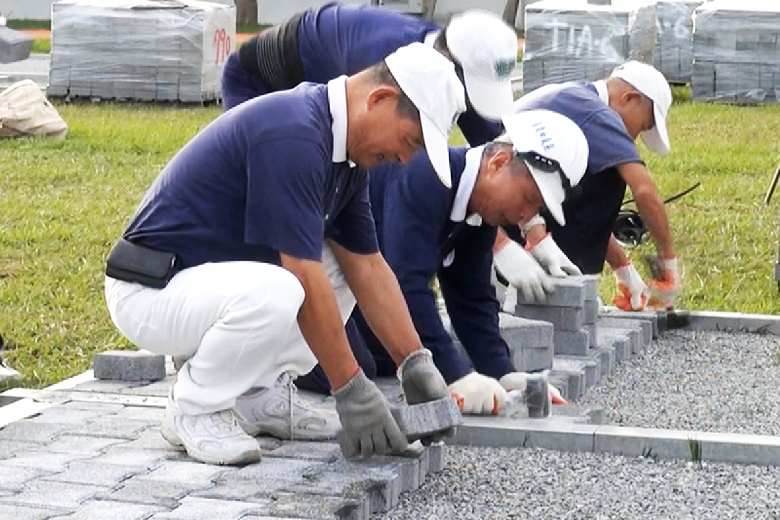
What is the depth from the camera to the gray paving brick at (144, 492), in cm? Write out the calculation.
Edge pixels: (98, 499), (192, 490)
Physical size parallel to the image plane ≈ 24.3 cm
Size in the image = √((192 − 98)² + (499 − 490)²) = 94 px
Focal length ≈ 2260 px
Depth = focal length × physical size / size in the image = 2260 × 24.3 / 94 = 584.2 cm
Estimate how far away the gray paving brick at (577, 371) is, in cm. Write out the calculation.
Edge pixels: (552, 374), (601, 374)
Physical size parallel to the image plane ≈ 19.5 cm
Size in the image = 601 − 552 = 49 px
Depth = focal length × physical size / size in the image = 2260 × 19.5 / 49 = 899.4 cm
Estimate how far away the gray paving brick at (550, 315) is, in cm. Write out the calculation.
Edge pixels: (515, 314), (583, 318)
Physical size parallel to the image plane ≈ 27.9 cm
Size in the image = √((583 − 515)² + (318 − 314)²) = 68 px
Depth = focal length × physical size / size in the image = 2260 × 27.9 / 68 = 927.3 cm
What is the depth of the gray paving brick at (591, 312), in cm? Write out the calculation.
Edge pixels: (591, 300), (591, 324)
Physical size parallel to the image plane ≈ 10.1 cm
Size in the image = 324 − 300 = 24 px
Depth = focal length × physical size / size in the image = 2260 × 10.1 / 24 = 951.1 cm
